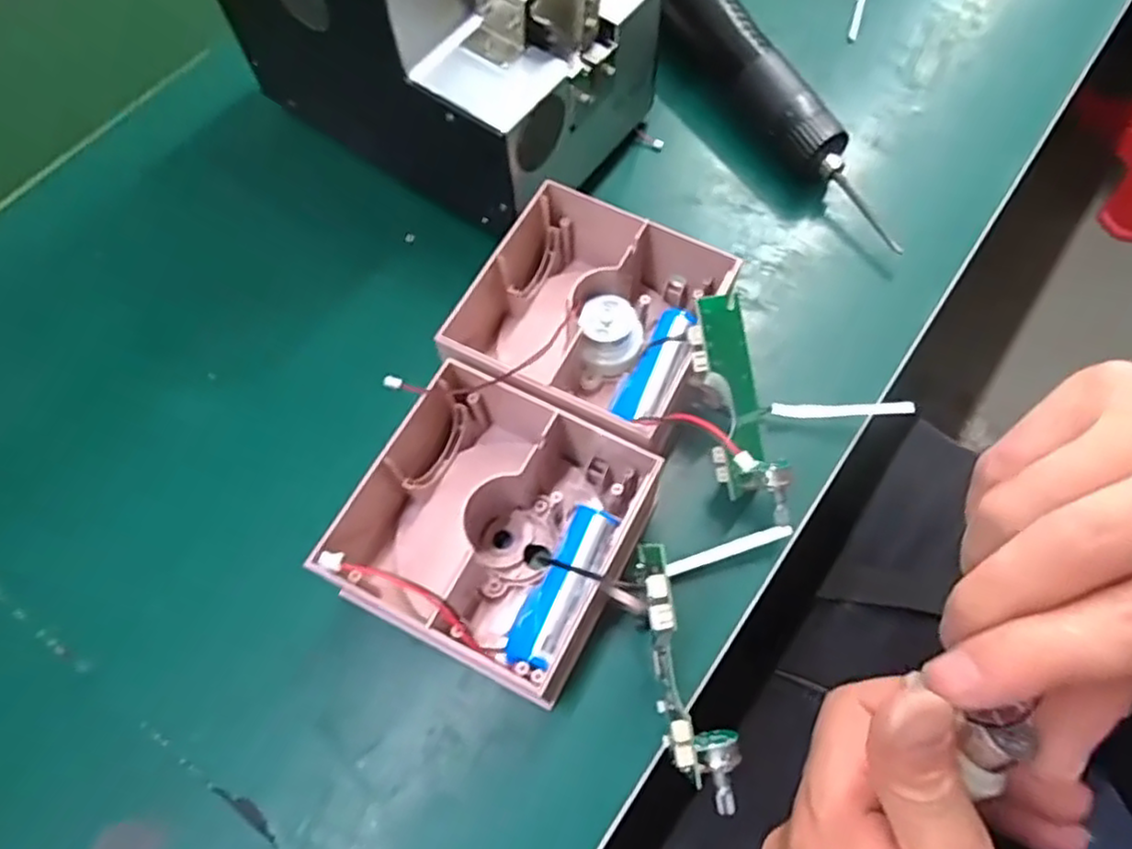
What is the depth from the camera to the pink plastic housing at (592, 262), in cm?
32.8
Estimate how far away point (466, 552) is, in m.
0.27
